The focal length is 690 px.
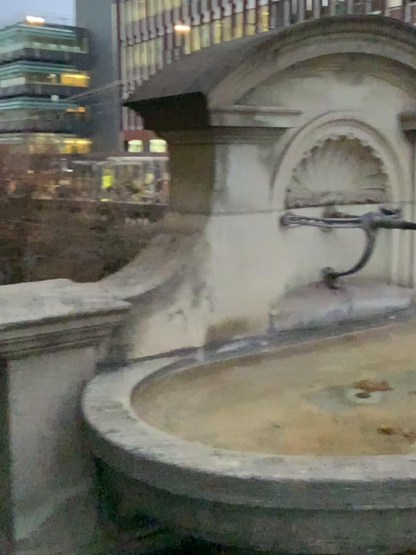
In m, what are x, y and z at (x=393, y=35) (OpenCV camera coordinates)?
(0.87, -1.13, 3.11)

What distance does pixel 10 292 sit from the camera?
257cm

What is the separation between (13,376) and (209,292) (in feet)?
2.84

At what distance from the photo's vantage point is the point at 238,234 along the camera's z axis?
117 inches

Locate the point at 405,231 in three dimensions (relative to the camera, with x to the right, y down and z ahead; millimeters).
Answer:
(1027, -237, 3522)

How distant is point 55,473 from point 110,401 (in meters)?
0.54

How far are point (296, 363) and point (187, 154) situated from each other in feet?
3.68

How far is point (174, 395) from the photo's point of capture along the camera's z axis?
2872 millimetres

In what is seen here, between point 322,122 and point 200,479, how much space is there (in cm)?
188

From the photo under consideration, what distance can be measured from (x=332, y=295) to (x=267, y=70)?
1.14 m

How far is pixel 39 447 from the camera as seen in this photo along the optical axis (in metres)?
2.53

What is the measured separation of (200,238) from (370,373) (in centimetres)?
130

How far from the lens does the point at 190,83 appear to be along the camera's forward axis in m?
2.68

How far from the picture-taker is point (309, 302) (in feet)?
10.7

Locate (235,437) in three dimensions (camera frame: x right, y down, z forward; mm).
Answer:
(122, 697, 3076)

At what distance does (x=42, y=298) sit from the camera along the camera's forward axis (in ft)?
8.32

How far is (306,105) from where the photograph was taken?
3076 millimetres

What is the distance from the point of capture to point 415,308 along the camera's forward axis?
11.9ft
